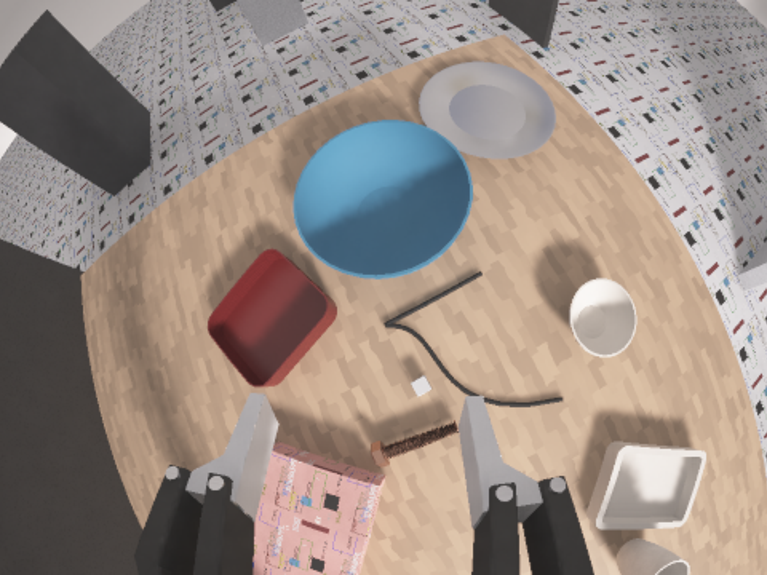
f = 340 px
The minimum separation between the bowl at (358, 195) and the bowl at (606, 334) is 135 mm.
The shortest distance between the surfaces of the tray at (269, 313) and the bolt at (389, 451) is 123 mm.
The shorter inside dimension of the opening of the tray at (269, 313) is 110 mm.
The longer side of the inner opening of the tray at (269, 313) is 129 mm.
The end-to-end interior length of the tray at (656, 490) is 130 mm.
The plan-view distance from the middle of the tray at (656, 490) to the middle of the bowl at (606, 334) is 218 mm.
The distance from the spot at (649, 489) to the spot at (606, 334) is 204 mm.
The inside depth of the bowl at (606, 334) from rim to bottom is 33 mm.
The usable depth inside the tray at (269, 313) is 31 mm.
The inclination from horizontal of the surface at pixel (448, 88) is 19°.
